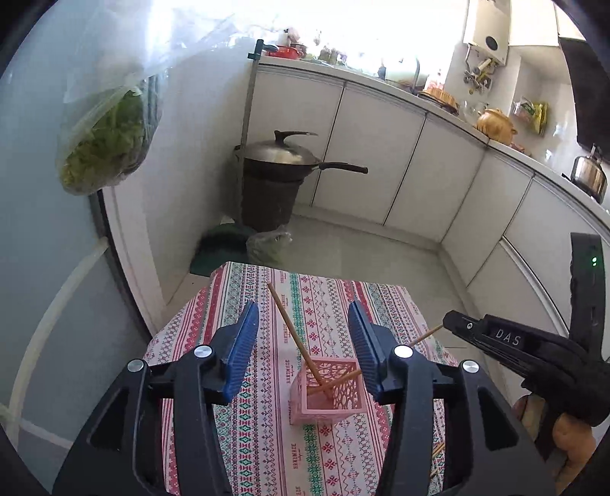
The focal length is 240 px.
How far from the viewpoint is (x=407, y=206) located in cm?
113.6

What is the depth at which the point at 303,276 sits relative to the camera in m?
0.51

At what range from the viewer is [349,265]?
3.373 feet

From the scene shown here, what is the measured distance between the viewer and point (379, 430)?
27.5 centimetres

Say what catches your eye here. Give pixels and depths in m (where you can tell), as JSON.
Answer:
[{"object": "pink lattice holder", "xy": [328, 392]}, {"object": "patterned tablecloth", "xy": [267, 428], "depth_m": 0.256}, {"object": "dark bin", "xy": [282, 168], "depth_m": 0.772}]

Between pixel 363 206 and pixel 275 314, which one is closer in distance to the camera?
pixel 275 314

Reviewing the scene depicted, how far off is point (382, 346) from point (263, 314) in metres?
0.36

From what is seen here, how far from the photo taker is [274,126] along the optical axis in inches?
37.46

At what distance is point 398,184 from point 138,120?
1.15 m

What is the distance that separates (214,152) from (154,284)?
1.852ft

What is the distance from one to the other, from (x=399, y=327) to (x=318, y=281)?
205 mm

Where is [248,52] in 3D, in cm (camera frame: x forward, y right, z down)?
(64.9, -22.1, -76.1)

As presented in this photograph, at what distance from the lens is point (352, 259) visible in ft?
3.50

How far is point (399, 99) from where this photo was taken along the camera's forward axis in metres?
0.83

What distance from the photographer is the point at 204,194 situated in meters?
0.76

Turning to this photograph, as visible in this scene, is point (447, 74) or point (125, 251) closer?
point (125, 251)

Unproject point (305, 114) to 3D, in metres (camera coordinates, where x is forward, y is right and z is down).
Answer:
(0.913, 0.003, -0.591)

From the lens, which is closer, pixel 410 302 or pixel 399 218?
pixel 410 302
